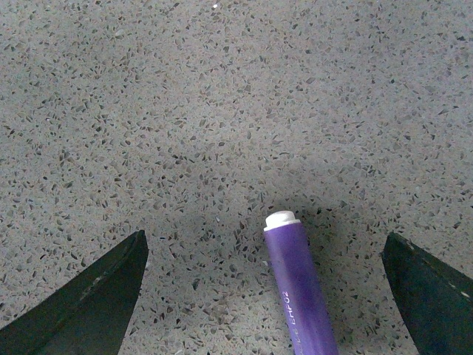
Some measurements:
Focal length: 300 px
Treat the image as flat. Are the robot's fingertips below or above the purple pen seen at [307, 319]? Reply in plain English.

The robot's fingertips appear above the purple pen seen at [307, 319] in the image.

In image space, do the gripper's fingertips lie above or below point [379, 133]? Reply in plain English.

In the camera image, the gripper's fingertips are below point [379, 133].

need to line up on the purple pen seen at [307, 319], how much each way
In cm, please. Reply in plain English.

1.6 cm to the right and 2.5 cm down in the tool frame.

